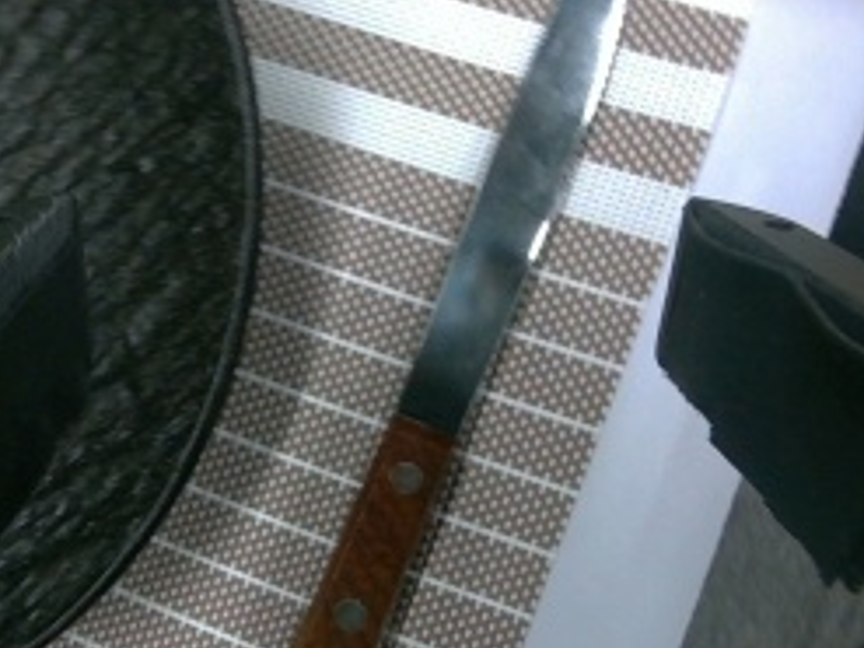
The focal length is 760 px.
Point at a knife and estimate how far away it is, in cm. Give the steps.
Location: (463, 324)
Edge pixels: (442, 291), (507, 317)
Size in pixels = √((507 − 442)² + (317 − 291)²) = 70 px
Physical size ≈ 1.3 cm
Distance from the camera = focal length × physical size ÷ size in pixels = 760 × 1.3 ÷ 70 = 14.1 cm
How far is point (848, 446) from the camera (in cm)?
7.6
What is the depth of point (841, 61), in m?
0.141
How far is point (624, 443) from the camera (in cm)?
14.3
